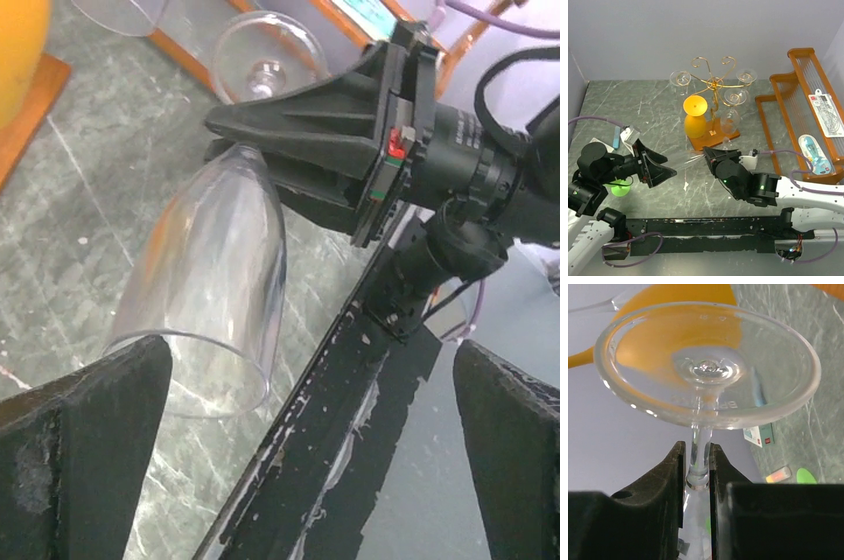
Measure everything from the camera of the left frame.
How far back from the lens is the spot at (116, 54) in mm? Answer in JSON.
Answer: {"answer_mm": 553}
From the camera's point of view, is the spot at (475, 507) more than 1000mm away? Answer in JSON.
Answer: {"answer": false}
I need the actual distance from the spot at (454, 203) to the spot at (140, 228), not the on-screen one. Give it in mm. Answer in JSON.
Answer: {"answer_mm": 301}
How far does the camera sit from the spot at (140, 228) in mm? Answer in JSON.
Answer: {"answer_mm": 469}
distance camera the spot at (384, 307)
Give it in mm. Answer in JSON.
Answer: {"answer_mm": 562}
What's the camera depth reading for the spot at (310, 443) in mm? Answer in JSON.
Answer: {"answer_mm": 449}
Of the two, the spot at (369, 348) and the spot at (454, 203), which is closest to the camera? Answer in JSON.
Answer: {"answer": "spot at (454, 203)"}
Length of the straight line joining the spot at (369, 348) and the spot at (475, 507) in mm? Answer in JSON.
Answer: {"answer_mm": 200}
